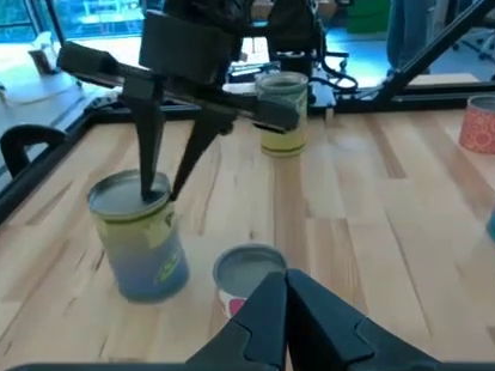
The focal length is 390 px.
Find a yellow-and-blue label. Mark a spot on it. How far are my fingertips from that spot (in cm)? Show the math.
Where the fingertips would meet: at (282, 287), depth ≈ 11.0 cm
Yellow-and-blue label: at (142, 245), depth ≈ 31.1 cm
Ahead = object depth - fingertip depth = 31.1 - 11.0 = 20.1 cm
Right of the fingertips ≈ -9.3 cm
Down from the fingertips ≈ 0.2 cm
Distance = √(ahead² + right² + down²) = √(20.1² + (-9.3)² + 0.2²) = 22.1 cm
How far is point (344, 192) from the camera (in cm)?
46.5
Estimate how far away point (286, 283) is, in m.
0.096
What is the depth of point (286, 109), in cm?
29.8
